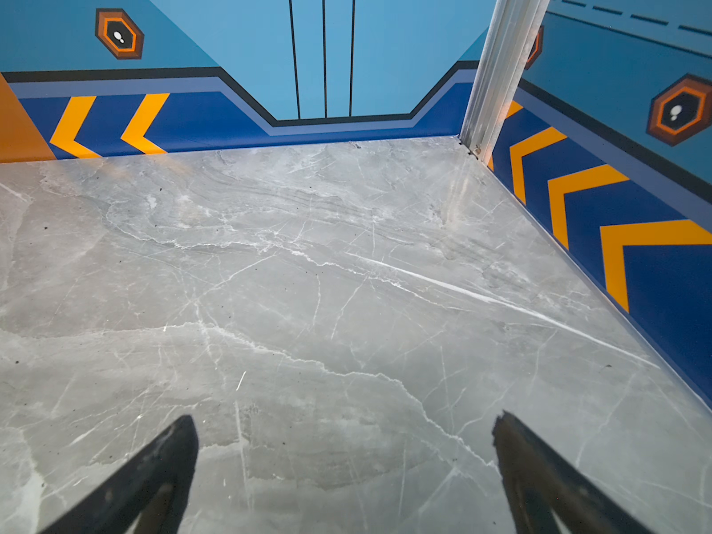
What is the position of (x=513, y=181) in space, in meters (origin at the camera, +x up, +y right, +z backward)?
(0.111, 0.218, -0.418)

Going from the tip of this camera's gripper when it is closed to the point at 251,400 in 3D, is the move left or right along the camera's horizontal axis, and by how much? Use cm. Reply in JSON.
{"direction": "left", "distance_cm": 6.0}

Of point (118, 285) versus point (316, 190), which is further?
point (316, 190)

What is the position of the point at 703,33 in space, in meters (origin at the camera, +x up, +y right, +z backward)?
(0.156, 0.248, -0.216)

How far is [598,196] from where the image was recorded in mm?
304

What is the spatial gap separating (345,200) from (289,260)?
3.88 inches

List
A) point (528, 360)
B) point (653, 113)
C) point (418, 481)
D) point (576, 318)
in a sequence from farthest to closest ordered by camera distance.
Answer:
1. point (653, 113)
2. point (576, 318)
3. point (528, 360)
4. point (418, 481)

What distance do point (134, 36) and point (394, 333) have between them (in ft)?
1.325

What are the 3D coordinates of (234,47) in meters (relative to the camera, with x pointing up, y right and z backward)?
(0.241, -0.143, -0.343)

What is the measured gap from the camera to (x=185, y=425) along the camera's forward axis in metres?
0.088

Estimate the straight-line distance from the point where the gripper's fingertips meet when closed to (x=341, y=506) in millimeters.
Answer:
82

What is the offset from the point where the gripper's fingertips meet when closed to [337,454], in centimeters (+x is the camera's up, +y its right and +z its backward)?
(-4.7, -0.6, -6.9)

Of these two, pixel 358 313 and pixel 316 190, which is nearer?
pixel 358 313

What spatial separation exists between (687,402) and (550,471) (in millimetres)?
202

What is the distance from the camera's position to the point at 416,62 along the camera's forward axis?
0.392 metres

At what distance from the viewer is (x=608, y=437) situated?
0.176 m

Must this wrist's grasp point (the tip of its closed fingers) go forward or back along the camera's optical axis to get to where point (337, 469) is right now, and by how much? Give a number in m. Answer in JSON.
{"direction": "forward", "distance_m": 0.064}

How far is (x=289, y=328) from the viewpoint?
0.214 m

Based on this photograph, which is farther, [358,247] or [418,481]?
[358,247]

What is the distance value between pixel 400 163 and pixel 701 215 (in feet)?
0.863

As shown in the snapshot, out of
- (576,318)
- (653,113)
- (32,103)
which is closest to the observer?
(576,318)

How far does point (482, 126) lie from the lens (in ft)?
1.452

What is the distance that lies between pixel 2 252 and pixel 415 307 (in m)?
0.351

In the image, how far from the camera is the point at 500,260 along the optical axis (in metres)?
0.267

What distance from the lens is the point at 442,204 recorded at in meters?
0.319

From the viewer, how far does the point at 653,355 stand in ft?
0.694

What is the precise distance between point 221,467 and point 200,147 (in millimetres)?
390
